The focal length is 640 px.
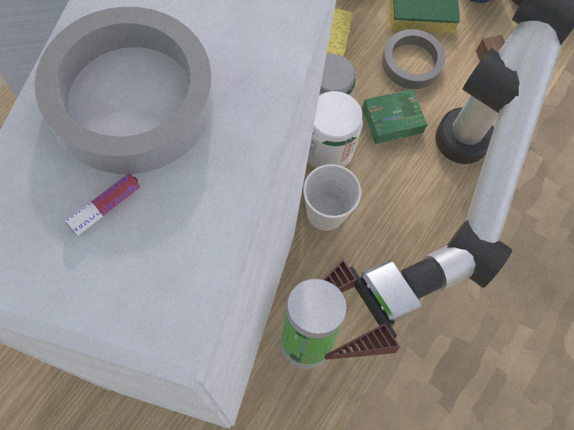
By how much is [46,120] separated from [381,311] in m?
0.550

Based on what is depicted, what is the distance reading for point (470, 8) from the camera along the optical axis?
111.8 centimetres

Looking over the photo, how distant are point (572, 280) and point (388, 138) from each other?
1068 millimetres

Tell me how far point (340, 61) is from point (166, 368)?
706mm

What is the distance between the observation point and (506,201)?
2.776 feet

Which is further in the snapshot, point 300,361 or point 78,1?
point 300,361

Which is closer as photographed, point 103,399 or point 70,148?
point 70,148

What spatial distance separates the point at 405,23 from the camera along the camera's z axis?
1073 mm

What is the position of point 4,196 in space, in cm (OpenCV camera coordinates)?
(-16.1, -1.0, 36.1)

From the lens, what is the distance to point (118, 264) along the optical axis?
1.150 ft

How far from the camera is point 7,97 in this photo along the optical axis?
39.86 inches

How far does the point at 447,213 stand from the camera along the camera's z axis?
978mm

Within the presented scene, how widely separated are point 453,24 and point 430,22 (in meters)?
0.040

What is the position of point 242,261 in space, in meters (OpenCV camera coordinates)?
(-0.025, 0.026, 0.357)

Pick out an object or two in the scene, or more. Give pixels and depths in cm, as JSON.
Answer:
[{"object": "battery", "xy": [102, 204], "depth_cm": 35.2}, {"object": "box", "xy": [394, 116], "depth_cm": 100.2}, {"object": "jar", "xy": [335, 130], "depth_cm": 89.1}]

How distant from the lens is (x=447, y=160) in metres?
1.010

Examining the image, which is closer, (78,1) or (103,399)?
(78,1)

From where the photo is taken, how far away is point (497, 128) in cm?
84.8
